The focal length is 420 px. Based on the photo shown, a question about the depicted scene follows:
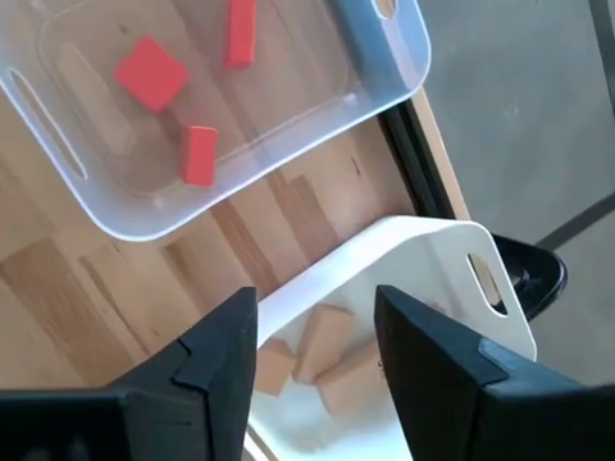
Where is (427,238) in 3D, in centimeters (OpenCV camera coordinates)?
(9.5, 0.7, 33.9)

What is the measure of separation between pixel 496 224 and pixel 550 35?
663 mm

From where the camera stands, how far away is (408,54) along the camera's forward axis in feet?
0.80

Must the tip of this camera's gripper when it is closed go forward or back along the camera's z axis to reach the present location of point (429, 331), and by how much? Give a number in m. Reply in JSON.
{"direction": "back", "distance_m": 0.030}

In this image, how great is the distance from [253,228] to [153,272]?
3.00 inches

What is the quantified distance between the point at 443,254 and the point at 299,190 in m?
0.13

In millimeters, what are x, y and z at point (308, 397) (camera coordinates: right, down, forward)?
(0, 134, 333)

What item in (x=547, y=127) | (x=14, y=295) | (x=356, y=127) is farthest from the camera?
(x=547, y=127)

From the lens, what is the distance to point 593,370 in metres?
1.86

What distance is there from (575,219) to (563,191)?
5.51 inches

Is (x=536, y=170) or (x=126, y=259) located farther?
(x=536, y=170)

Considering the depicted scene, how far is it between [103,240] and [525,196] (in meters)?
1.58

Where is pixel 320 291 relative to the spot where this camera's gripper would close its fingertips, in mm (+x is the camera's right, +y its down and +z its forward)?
(5, 21, 164)

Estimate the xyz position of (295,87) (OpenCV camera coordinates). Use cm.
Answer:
(-0.9, -9.9, 28.9)

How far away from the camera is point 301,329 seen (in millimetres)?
321

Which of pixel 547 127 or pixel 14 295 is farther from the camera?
pixel 547 127

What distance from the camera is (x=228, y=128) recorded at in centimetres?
27.9

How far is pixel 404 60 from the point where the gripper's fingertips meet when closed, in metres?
0.19

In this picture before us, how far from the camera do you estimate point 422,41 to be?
23.1 centimetres

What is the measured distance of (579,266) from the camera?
1712 mm

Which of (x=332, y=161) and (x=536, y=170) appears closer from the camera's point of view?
(x=332, y=161)

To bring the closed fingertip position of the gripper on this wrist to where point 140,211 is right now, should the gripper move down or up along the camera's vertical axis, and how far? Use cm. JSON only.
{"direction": "up", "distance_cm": 3.1}

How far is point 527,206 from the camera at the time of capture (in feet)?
5.11

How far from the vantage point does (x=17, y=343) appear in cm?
25.9

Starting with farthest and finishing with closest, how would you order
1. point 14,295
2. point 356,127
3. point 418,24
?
point 356,127, point 14,295, point 418,24

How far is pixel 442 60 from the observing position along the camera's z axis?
4.347ft

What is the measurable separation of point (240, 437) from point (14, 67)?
252mm
